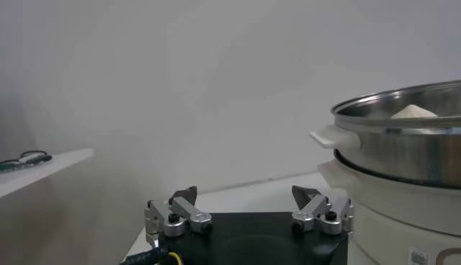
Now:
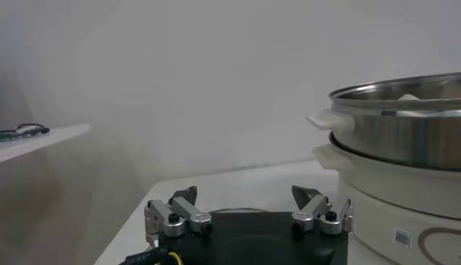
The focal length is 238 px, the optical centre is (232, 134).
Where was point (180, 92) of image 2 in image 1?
[181, 111]
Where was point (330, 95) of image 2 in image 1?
[332, 109]
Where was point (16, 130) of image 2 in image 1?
[19, 159]
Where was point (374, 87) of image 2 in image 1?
[377, 98]
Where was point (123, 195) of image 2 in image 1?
[128, 217]
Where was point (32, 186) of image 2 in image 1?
[37, 213]
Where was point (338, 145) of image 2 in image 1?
[343, 162]
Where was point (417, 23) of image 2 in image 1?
[413, 31]
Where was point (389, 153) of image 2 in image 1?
[397, 171]
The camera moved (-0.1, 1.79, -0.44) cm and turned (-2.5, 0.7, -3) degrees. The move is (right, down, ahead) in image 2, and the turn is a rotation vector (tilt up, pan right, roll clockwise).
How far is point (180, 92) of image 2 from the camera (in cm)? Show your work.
Same point in image 1: (181, 111)
Lens distortion: small
With the camera's turn undone = (181, 111) rotated by (2.5, -0.7, 3) degrees = (179, 98)
Shift in y = 98 − 92 = 6 px, too small to triangulate
Depth by eye ≈ 66.8 cm
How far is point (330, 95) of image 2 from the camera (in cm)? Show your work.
Same point in image 1: (332, 109)
Lens distortion: small
With the camera's turn undone = (332, 109) rotated by (2.5, -0.7, 3) degrees = (331, 104)
Shift in y = 104 − 95 = 9 px, too small to triangulate
Depth by eye ≈ 39.4 cm
